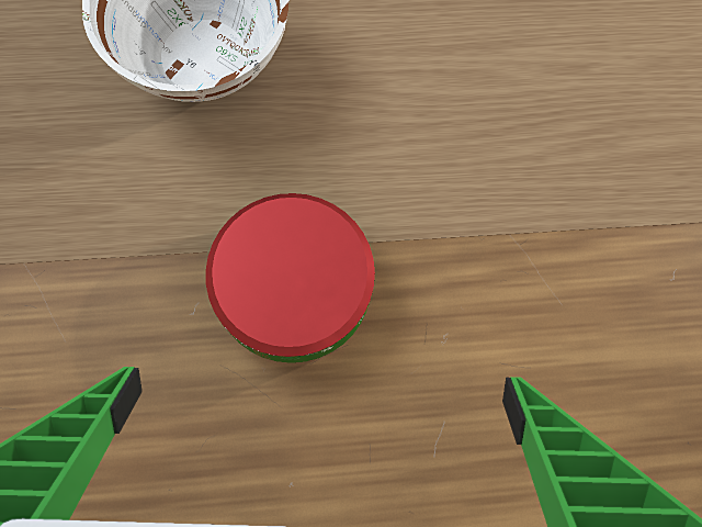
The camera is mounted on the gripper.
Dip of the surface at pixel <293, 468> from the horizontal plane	0°
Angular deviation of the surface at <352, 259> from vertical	90°
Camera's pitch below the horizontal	74°
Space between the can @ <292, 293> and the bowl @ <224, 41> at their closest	5.9 centimetres
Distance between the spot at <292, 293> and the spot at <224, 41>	17.0 centimetres
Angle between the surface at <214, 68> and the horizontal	0°
